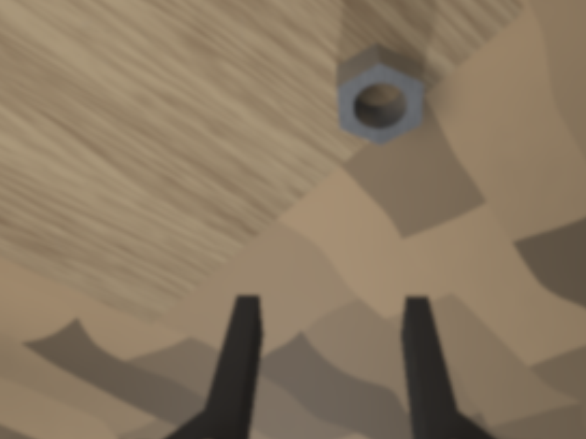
Question: How far is the nut at <384, 115> from me, looking through this camera? Answer in a sentence.
Answer: The camera is separated from the nut at <384, 115> by 0.250 metres.

Question: Depth check: which is nearer the camera, the surface at <571, 295> or the surface at <85, 177>? Answer in a sentence.
Answer: Checking the surface at <571, 295> against the surface at <85, 177>, the one with less depth is the surface at <85, 177>.

Question: I want to know how far the surface at <225, 164> is from the camera. Answer in a sentence.
Answer: The camera is separated from the surface at <225, 164> by 0.289 metres.

Question: Am I right that the surface at <354, 78> is closer to the camera than the surface at <369, 323>, or not?
Answer: Yes.

Question: From where this photo was taken, how far away is the surface at <216, 276>? Answer in a sentence.
Answer: Measured from the camera, the surface at <216, 276> is 0.358 metres away.

Question: Between the surface at <354, 78> and the nut at <384, 115>, what's the distance? Answer in a sentence.
Answer: The direct distance between the surface at <354, 78> and the nut at <384, 115> works out to 0.033 metres.

